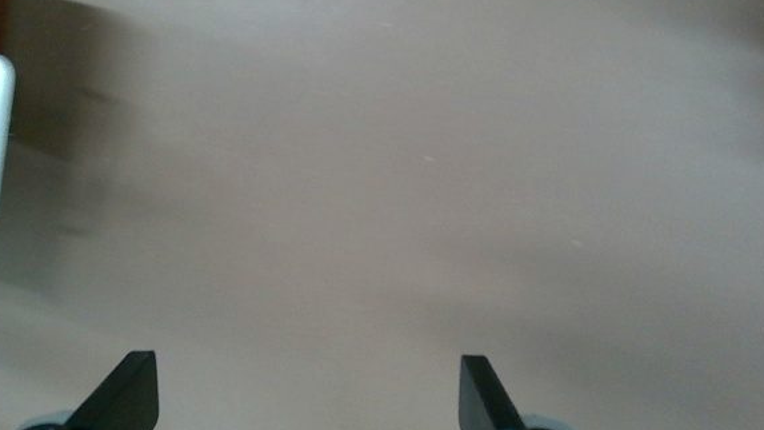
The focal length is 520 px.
The planar move that aligns the end effector with the white handle is 28.6 cm left and 12.1 cm up.
The forward offset of the white handle from the gripper's fingertips along the gripper's axis is 29.9 cm.
